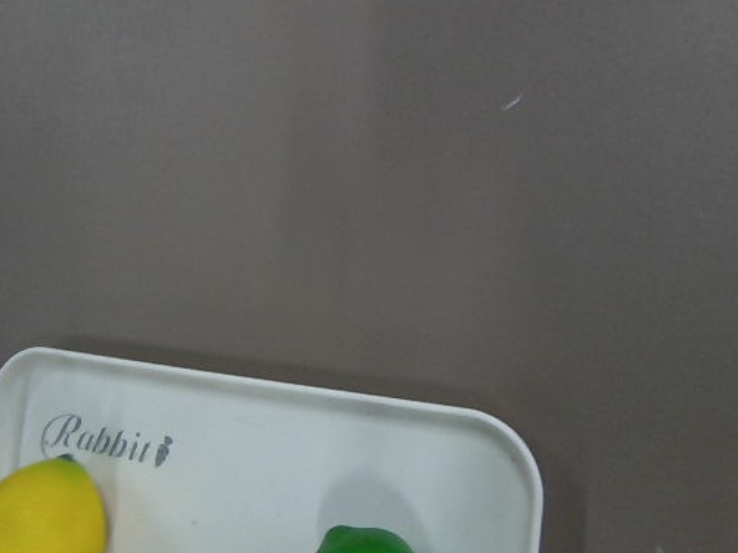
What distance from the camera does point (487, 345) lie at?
0.993 ft

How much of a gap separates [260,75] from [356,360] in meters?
0.157

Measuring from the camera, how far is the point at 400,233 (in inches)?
12.72

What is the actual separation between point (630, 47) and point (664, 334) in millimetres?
124

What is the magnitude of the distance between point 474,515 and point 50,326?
260 millimetres

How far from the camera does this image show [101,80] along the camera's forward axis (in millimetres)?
400

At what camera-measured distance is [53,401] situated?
0.390 meters

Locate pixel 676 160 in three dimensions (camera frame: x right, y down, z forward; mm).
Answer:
(128, -49, 280)

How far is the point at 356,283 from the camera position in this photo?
32.9 cm

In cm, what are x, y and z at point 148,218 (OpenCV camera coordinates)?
(-12.1, -3.2, 37.9)

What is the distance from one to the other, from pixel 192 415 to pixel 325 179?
13.9 cm

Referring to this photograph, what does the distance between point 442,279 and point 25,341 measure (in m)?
0.252

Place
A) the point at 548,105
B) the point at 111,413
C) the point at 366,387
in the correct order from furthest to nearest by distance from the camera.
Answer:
the point at 111,413 > the point at 366,387 > the point at 548,105

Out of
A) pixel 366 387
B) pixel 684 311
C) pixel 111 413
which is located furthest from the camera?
pixel 111 413

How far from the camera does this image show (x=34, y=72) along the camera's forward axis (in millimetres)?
420

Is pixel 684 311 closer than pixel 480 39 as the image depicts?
Yes

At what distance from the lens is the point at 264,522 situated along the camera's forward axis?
334 mm

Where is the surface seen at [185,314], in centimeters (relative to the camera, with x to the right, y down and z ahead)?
(-9.7, 2.0, 36.4)

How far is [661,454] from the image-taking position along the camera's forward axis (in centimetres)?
27.2

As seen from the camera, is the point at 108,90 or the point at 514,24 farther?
the point at 108,90

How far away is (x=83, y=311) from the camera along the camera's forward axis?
0.390m

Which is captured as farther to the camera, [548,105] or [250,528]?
[250,528]

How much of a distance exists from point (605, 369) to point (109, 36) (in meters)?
0.328
